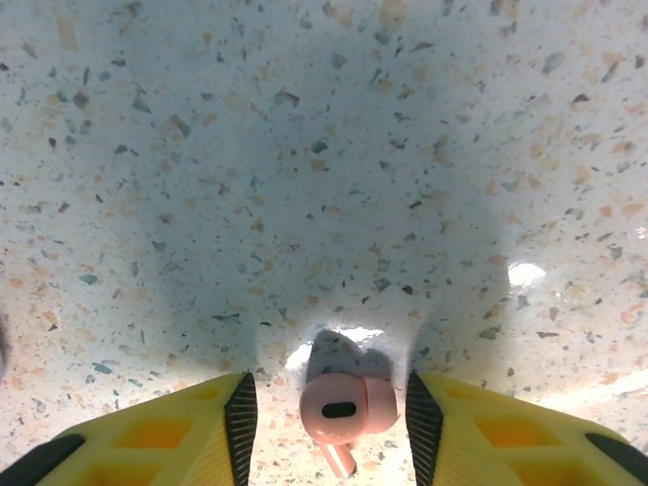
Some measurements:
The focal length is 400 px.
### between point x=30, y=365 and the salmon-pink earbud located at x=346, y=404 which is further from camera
Point x=30, y=365 is deeper.

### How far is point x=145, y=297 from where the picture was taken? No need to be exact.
It's 9 centimetres away.

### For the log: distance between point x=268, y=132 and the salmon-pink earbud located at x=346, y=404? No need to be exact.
I get 6 centimetres.

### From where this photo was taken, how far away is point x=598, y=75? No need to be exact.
I'd estimate 7 centimetres.

